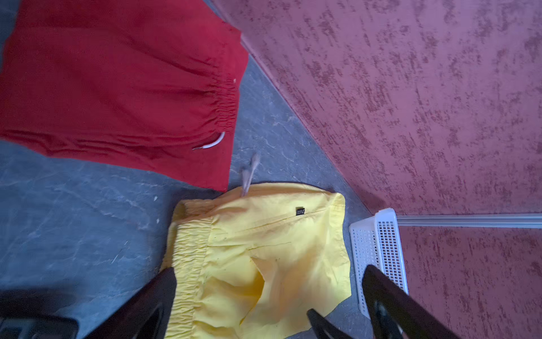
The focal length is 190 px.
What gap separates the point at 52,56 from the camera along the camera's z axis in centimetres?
18.3

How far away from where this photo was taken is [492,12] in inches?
11.98

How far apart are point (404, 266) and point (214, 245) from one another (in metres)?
0.883

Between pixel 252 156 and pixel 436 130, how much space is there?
0.477 metres

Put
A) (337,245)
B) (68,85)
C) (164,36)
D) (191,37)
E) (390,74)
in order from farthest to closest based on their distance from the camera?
(337,245) → (390,74) → (191,37) → (164,36) → (68,85)

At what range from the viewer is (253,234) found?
329 millimetres

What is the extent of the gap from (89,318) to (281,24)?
53.7 centimetres

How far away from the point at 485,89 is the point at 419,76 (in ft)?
0.408

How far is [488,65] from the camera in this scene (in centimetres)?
35.5

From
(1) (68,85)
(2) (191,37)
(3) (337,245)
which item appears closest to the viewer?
(1) (68,85)

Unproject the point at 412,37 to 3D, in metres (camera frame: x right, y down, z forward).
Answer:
(0.271, -0.231, 0.360)

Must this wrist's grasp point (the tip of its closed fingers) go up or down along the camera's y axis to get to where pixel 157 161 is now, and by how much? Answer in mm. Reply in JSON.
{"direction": "up", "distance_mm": 60}

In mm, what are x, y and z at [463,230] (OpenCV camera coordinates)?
(755, 226, 737)

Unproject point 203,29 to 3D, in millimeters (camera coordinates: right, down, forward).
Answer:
(-104, -204, 300)

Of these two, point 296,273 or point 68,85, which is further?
point 296,273

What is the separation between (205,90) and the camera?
304 millimetres

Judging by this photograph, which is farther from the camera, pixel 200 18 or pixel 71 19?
pixel 200 18

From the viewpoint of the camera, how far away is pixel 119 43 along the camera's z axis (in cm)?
22.0

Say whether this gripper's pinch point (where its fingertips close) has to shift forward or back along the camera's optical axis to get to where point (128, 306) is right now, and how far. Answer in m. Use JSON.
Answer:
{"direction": "back", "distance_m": 0.025}

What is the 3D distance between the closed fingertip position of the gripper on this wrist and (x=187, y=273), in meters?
0.191

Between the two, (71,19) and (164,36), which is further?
(164,36)

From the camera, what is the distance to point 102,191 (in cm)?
22.7

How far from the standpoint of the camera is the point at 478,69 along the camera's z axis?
364 millimetres

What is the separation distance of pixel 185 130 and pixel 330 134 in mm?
468

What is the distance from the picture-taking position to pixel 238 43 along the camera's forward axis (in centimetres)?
36.6

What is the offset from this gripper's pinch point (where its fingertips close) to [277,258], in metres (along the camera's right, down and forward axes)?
(0.019, 0.125, 0.304)
